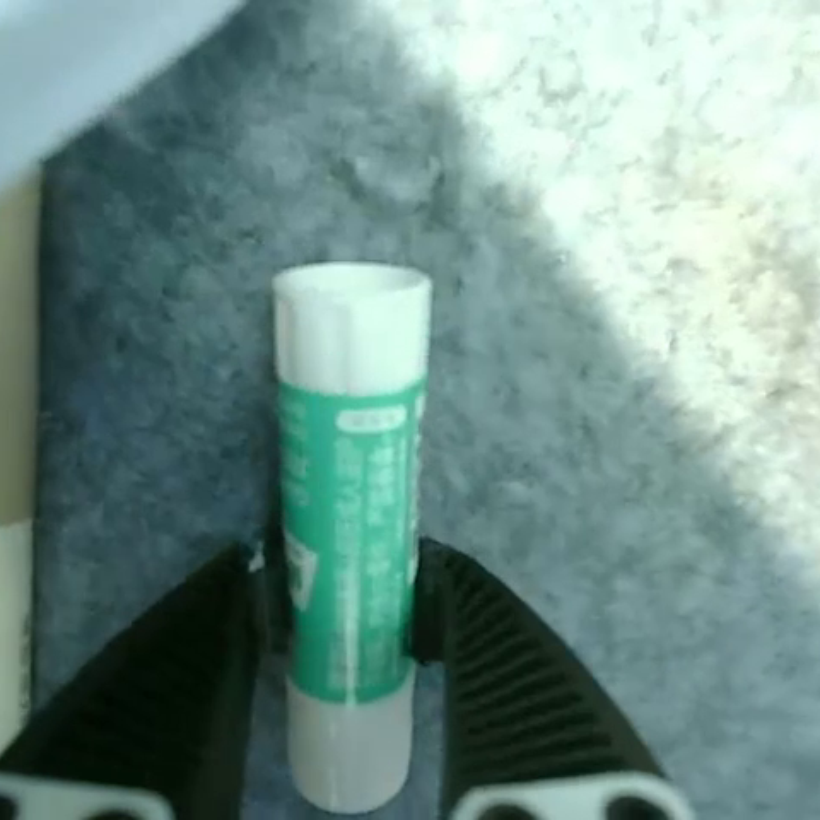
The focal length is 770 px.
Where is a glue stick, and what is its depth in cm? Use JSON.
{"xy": [352, 323], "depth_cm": 8.5}
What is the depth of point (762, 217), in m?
0.102
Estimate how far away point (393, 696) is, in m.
0.110
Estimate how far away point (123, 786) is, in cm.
7.6
